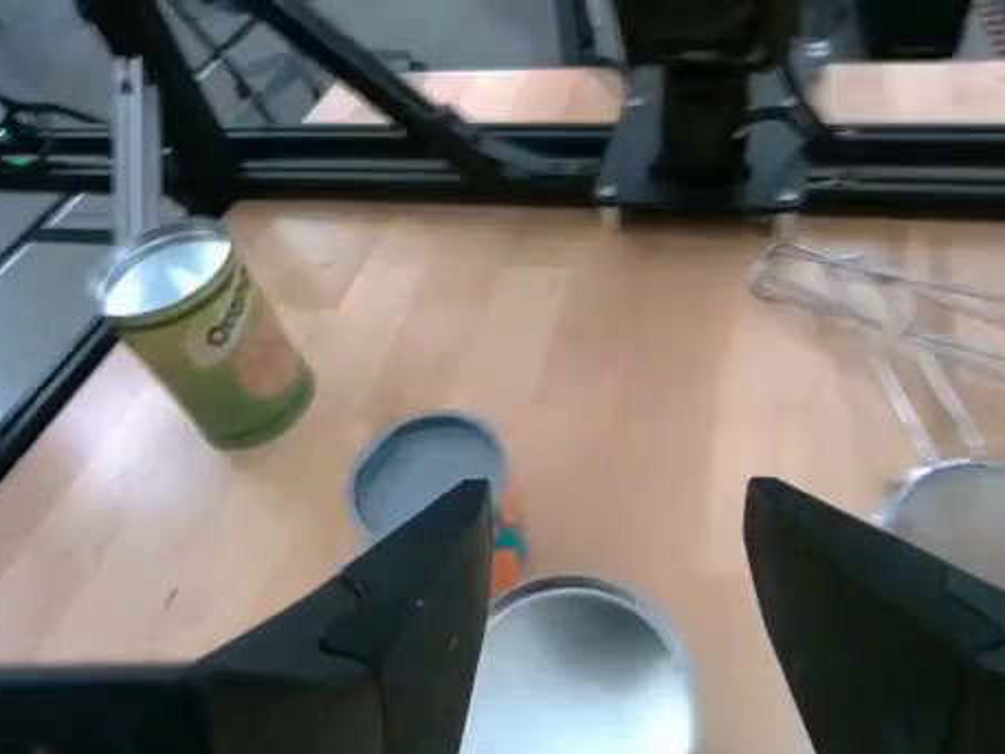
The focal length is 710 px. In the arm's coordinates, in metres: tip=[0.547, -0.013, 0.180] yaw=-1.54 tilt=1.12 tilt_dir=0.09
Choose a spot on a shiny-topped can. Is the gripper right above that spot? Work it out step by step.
Shiny-topped can: at (185, 308)
Where the gripper would land: (657, 734)
Gap right in the picture ≈ -0.192 m
Gap up in the picture ≈ 0.181 m
Picture right, in the arm's axes = (cos(yaw), sin(yaw)) = (cos(-1.54), sin(-1.54)) = (0.031, -1.000)
Picture up, in the arm's axes = (-sin(yaw), cos(yaw)) = (1.000, 0.031)
Move = gap right · picture right + gap up · picture up = -0.192 · (0.031, -1.000) + 0.181 · (1.000, 0.031) = (0.175, 0.198) m
New position = tip + move = (0.547, -0.013) + (0.175, 0.198) = (0.722, 0.185) m
Length of the move = √(0.175² + 0.198²) = 0.264 m
Lined up (within 0.02 m)? 0.264 ≥ 0.02, so no
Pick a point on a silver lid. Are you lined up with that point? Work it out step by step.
Silver lid: at (157, 271)
Where the gripper would land: (657, 734)
Gap right in the picture ≈ -0.210 m
Gap up in the picture ≈ 0.203 m
Picture right, in the arm's axes = (cos(yaw), sin(yaw)) = (cos(-1.54), sin(-1.54)) = (0.031, -1.000)
Picture up, in the arm's axes = (-sin(yaw), cos(yaw)) = (1.000, 0.031)
Move = gap right · picture right + gap up · picture up = -0.210 · (0.031, -1.000) + 0.203 · (1.000, 0.031) = (0.196, 0.216) m
New position = tip + move = (0.547, -0.013) + (0.196, 0.216) = (0.743, 0.203) m
Length of the move = √(0.196² + 0.216²) = 0.292 m
Lined up (within 0.02 m)? 0.292 ≥ 0.02, so no
